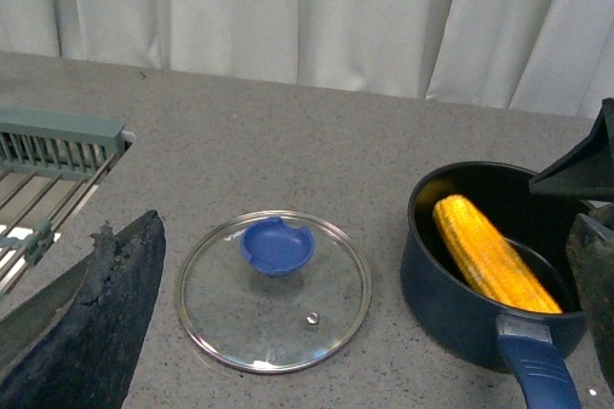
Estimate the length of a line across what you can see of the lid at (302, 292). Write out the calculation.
Actual size ≈ 16.5 cm
Edge pixels: (177, 292), (371, 292)
Size in the image = 371 - 177 = 194 px
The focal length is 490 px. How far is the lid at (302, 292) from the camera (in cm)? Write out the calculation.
Distance = focal length * actual size / size in the image = 490 * 16.5 / 194 = 41.7 cm
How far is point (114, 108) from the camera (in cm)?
66.2
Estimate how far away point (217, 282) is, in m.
0.421
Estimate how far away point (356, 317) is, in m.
0.396
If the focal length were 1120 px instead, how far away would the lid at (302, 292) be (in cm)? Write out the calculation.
Distance = focal length * actual size / size in the image = 1120 * 16.5 / 194 = 95.3 cm
